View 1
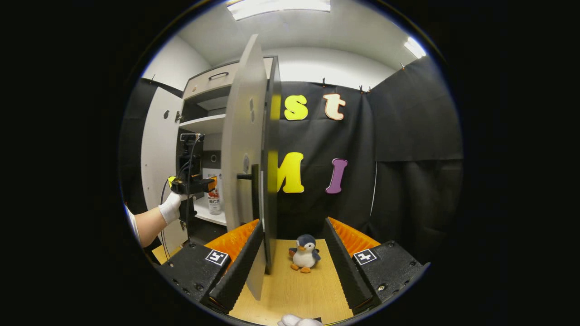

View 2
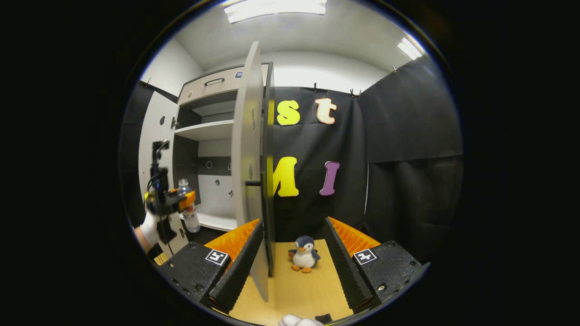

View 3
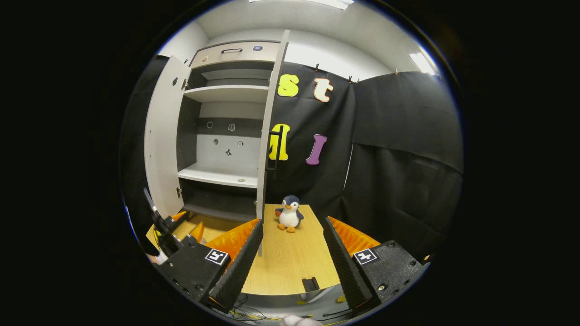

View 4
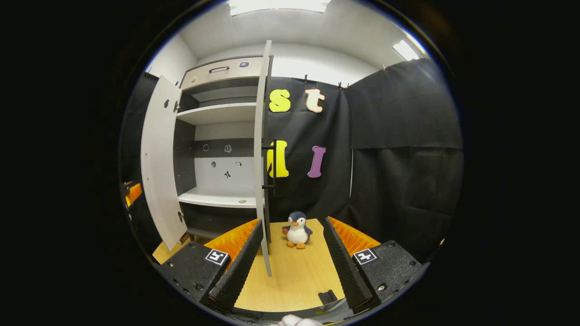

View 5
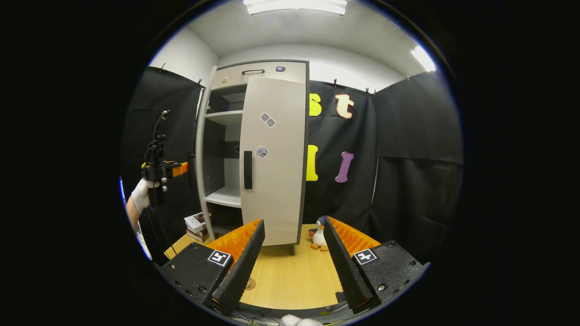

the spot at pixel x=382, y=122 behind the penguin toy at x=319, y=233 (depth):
34.1cm.
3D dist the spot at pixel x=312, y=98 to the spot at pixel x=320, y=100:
7.7cm.
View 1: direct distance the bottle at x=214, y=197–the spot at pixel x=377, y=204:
123.1cm.
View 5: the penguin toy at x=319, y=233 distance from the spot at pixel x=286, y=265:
27.9cm.
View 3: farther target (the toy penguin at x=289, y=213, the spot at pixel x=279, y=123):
The spot at pixel x=279, y=123.
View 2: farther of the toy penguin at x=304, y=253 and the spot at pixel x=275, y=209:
The spot at pixel x=275, y=209.
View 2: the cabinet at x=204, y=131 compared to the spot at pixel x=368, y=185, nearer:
The cabinet at x=204, y=131.
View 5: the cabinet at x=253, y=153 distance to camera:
50.5cm.
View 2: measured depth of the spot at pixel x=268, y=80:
41.7cm.
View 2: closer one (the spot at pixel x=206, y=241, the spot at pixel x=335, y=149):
The spot at pixel x=206, y=241.
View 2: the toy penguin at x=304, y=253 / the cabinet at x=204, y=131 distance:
80.9cm.
